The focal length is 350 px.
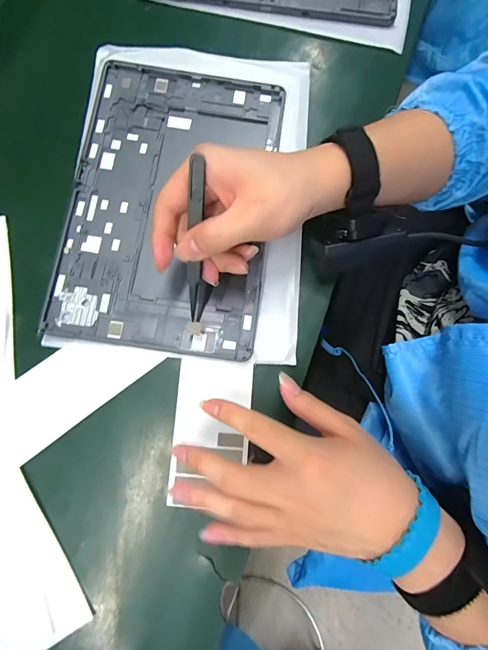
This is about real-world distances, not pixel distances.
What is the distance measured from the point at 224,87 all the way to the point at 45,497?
37.8cm

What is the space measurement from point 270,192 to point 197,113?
6.48 inches

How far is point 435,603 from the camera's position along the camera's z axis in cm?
21.3

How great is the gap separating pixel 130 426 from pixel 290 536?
5.47 inches

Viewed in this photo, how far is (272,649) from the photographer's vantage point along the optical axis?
0.892 m

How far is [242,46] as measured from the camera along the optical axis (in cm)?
34.3

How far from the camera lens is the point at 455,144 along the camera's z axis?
0.260m

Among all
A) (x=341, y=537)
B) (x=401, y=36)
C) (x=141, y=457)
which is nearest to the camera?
(x=341, y=537)

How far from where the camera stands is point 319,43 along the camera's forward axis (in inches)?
13.47

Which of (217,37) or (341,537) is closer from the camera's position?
(341,537)

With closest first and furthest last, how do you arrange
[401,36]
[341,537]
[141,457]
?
[341,537]
[141,457]
[401,36]

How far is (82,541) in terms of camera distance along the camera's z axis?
254 mm

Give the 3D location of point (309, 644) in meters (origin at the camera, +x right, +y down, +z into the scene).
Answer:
(0.163, 0.795, 0.867)

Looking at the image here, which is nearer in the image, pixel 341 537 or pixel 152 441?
pixel 341 537

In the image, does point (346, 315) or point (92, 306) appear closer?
point (92, 306)

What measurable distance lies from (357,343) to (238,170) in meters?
0.269

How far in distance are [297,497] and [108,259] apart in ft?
0.751

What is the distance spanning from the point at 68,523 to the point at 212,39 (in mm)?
453

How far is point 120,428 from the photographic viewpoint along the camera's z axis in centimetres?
26.9

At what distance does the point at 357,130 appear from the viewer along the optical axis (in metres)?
0.237

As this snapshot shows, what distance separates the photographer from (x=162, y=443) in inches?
10.57

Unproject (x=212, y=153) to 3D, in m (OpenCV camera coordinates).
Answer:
(-0.020, -0.106, 0.216)

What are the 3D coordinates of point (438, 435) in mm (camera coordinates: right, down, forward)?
(161, 92, 289)
